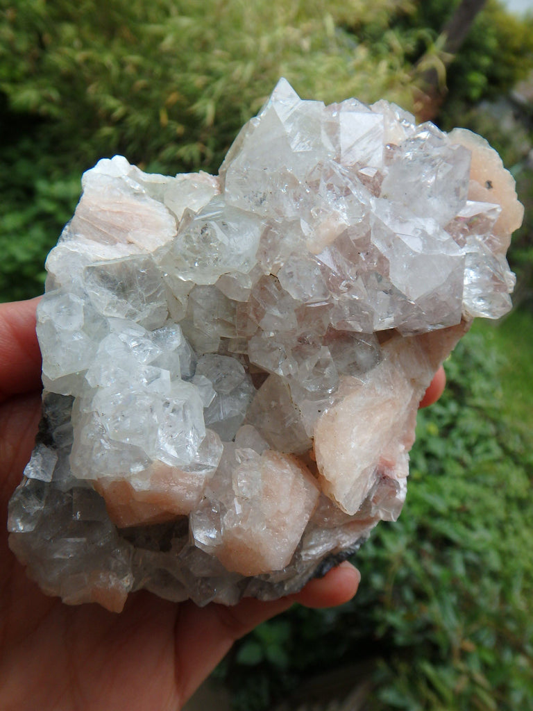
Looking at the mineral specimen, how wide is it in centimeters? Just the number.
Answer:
8.2
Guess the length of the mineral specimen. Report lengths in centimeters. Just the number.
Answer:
12.0
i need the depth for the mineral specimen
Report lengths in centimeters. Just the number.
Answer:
15.3
